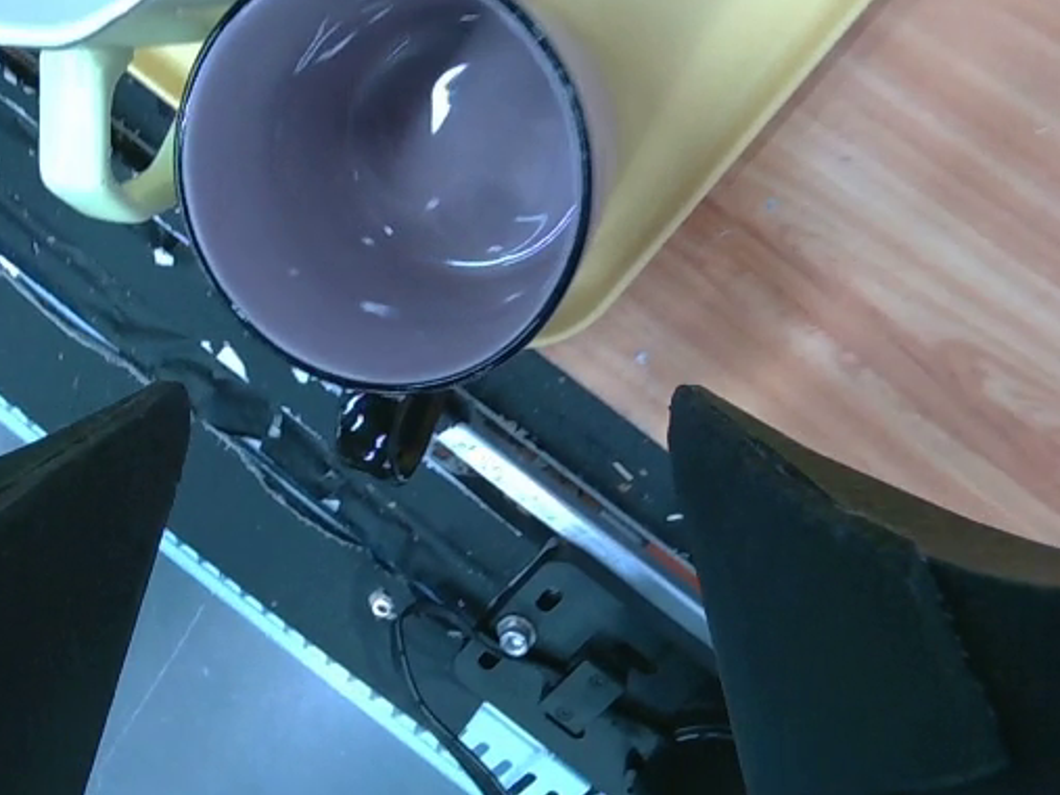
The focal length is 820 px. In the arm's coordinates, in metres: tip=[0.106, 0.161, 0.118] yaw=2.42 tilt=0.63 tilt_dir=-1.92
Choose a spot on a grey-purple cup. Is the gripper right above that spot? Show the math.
Grey-purple cup: at (381, 172)
Spot straight below the gripper: (456, 365)
Offset right in the picture ≈ -0.041 m
Offset up in the picture ≈ 0.030 m
Picture right, in the arm's axes = (cos(yaw), sin(yaw)) = (cos(2.42), sin(2.42)) = (-0.751, 0.661)
Picture up, in the arm's axes = (-sin(yaw), cos(yaw)) = (-0.661, -0.751)
Move = offset right × picture right + offset up × picture up = -0.041 × (-0.751, 0.661) + 0.030 × (-0.661, -0.751) = (0.011, -0.050) m
Goal = tip + move = (0.106, 0.161) + (0.011, -0.050) = (0.117, 0.111) m
Length of the move = √(0.011² + (-0.050)²) = 0.051 m
Lined up (within 0.02 m)? 0.051 ≥ 0.02, so no
